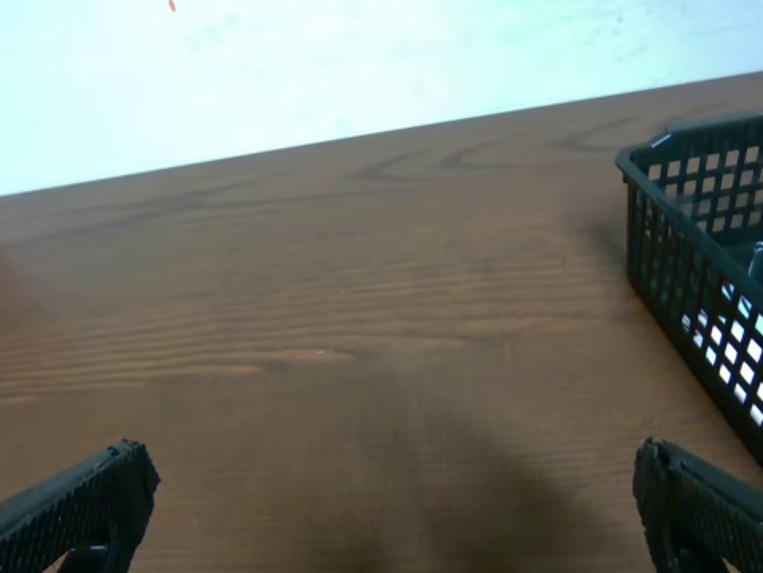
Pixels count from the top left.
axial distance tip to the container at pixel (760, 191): 25.0 cm
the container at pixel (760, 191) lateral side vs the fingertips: Right
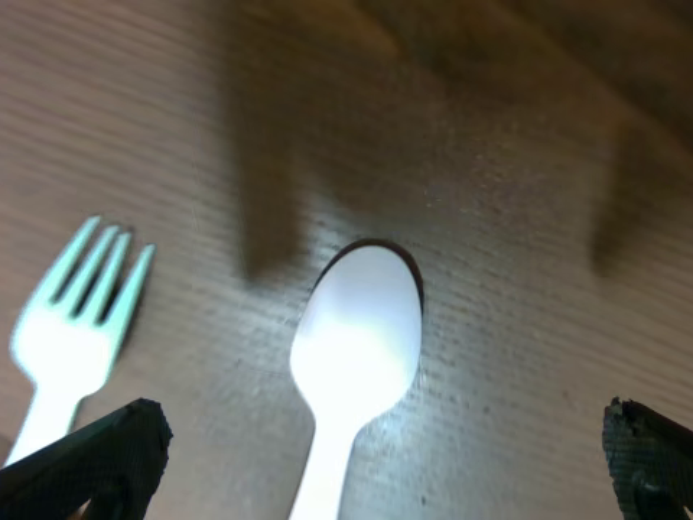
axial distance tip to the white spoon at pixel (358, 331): 2.7 cm
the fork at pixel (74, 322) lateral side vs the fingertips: Left
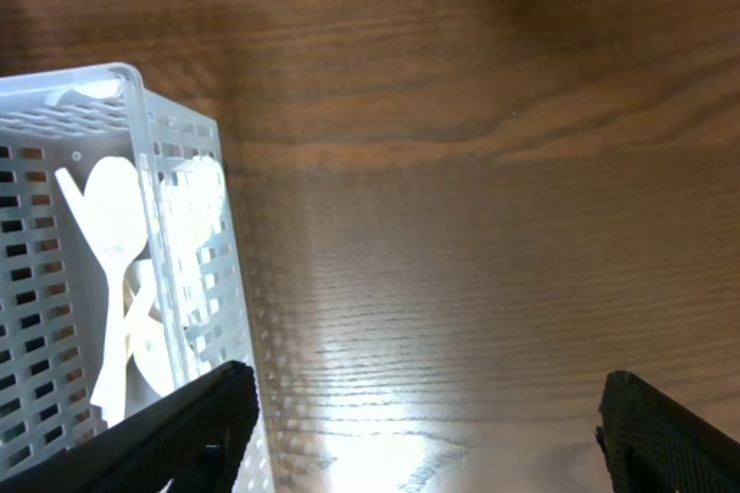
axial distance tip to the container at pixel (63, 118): 16.3 cm
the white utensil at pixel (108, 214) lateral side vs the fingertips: Left
